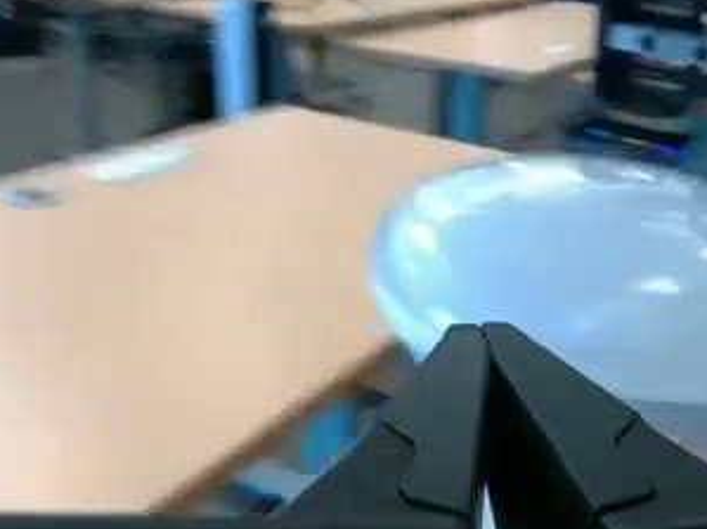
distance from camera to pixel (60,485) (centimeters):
57.5
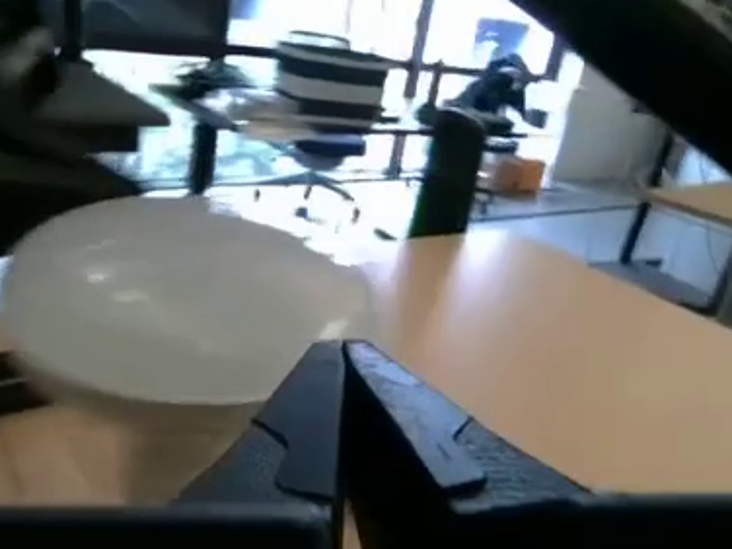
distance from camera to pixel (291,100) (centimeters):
225.2
